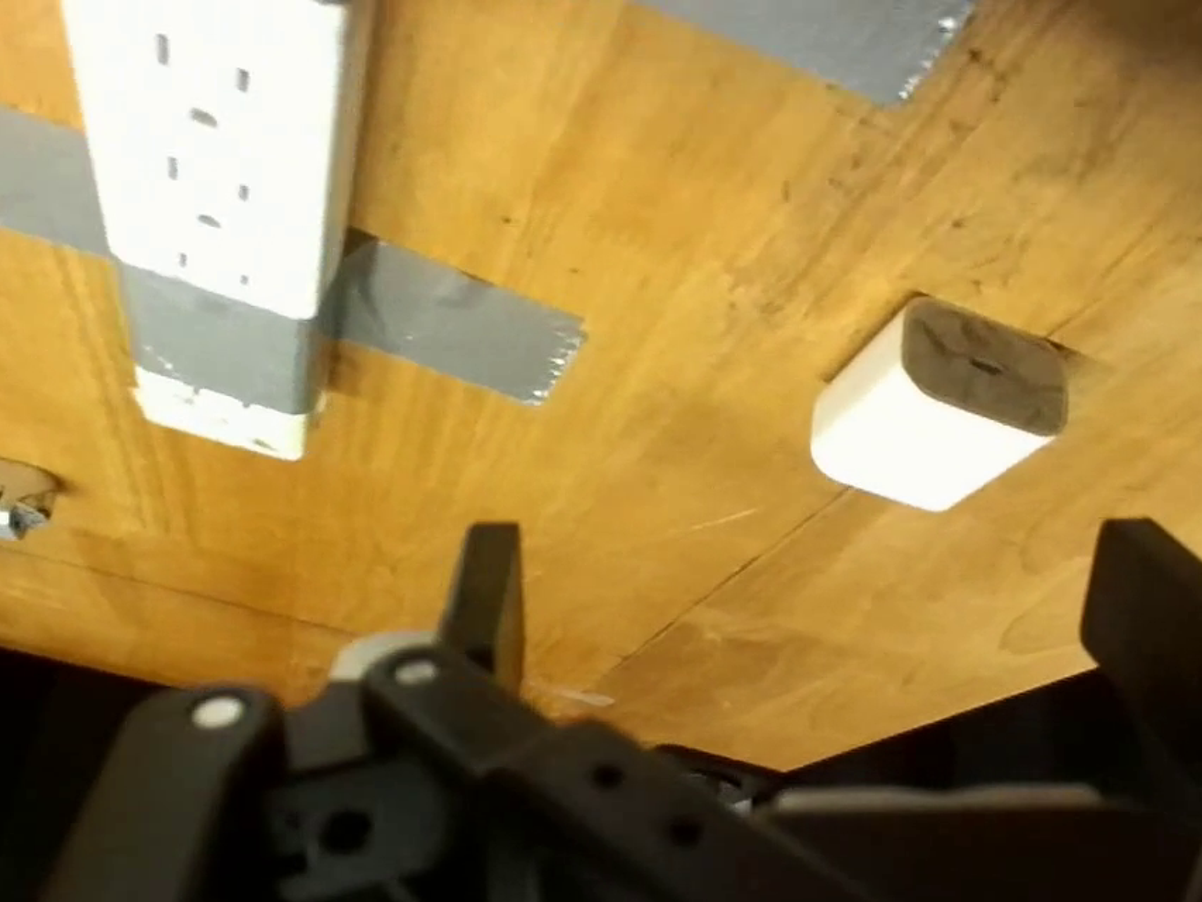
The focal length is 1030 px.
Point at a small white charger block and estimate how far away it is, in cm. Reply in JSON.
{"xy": [943, 403], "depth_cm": 22.2}
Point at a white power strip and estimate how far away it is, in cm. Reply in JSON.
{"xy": [216, 79], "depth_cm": 17.4}
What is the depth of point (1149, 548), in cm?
14.2
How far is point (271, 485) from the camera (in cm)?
39.0
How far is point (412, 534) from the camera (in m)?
0.409
